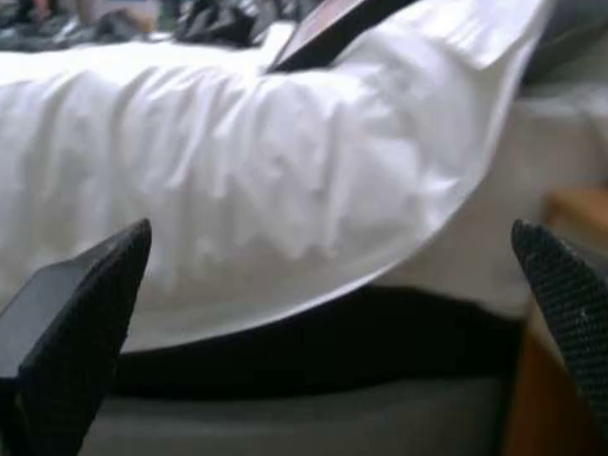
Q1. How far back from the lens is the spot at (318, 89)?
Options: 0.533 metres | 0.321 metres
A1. 0.533 metres

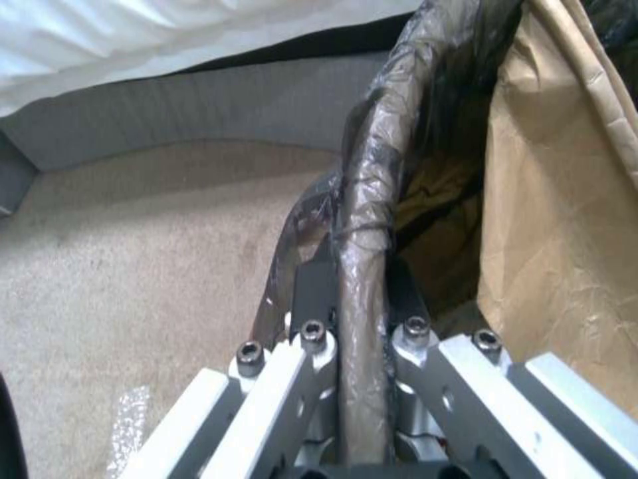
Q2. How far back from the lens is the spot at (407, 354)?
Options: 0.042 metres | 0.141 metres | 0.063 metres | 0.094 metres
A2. 0.094 metres

